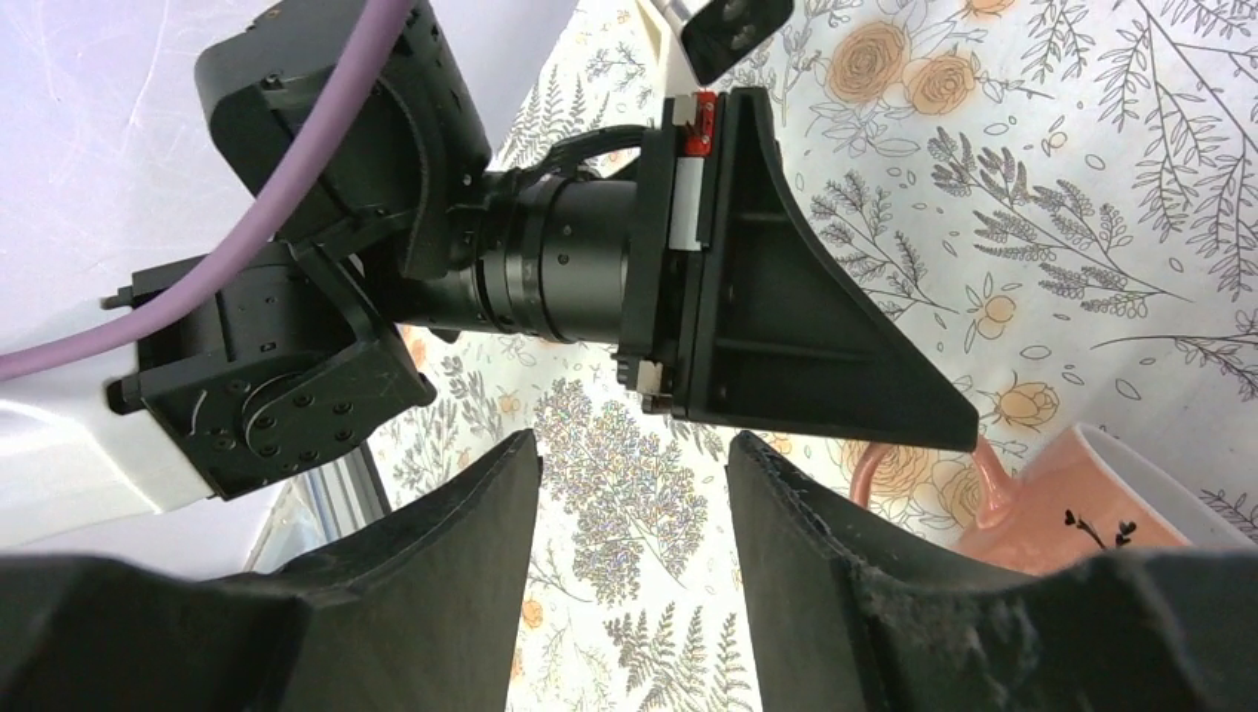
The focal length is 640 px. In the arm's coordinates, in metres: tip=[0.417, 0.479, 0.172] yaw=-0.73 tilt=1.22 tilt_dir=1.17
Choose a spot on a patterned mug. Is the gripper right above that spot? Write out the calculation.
Patterned mug: at (1089, 503)
Spot straight below the gripper: (896, 470)
Offset right in the image ≈ 0.072 m
Offset up in the image ≈ -0.015 m
Image right, in the arm's axes = (cos(yaw), sin(yaw)) = (cos(-0.73), sin(-0.73)) = (0.745, -0.667)
Image up, in the arm's axes = (-sin(yaw), cos(yaw)) = (0.667, 0.745)
Move = offset right * image right + offset up * image up = 0.072 * (0.745, -0.667) + (-0.015) * (0.667, 0.745) = (0.044, -0.059) m
Target = tip + move = (0.417, 0.479) + (0.044, -0.059) = (0.461, 0.420) m
Distance to move = sqrt(0.044^2 + (-0.059)^2) = 0.074 m
Lined up (within 0.02 m)? 0.074 >= 0.02, so no
